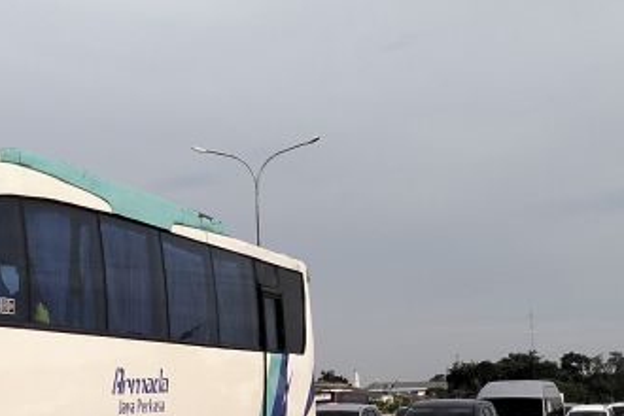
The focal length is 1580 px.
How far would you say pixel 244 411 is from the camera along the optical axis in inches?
624

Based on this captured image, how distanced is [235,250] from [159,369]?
3.21 metres

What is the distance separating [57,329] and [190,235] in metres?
3.75

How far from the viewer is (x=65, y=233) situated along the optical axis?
1137 cm

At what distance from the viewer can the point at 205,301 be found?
48.9 ft

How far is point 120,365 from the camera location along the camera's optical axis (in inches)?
483

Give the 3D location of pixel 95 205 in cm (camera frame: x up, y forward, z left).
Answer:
(2, 1210, 167)

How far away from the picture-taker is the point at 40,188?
11.0 metres

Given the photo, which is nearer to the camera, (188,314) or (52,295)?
(52,295)

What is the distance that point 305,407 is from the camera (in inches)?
731

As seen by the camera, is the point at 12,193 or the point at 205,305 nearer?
the point at 12,193

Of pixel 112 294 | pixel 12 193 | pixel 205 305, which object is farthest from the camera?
pixel 205 305

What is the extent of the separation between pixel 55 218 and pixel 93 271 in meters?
0.81

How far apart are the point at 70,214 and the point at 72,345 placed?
971mm

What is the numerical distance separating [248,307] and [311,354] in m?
2.77

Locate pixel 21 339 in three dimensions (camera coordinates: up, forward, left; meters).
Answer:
(-0.87, 10.38, 1.93)

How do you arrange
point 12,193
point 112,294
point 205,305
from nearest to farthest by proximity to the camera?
1. point 12,193
2. point 112,294
3. point 205,305

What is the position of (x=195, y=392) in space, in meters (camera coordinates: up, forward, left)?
(-1.67, 14.26, 1.05)

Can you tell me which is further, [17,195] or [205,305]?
[205,305]

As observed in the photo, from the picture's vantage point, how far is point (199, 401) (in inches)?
565

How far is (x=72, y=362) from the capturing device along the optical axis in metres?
11.3

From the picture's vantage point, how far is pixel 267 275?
57.3 ft

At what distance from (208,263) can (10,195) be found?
4.95 metres
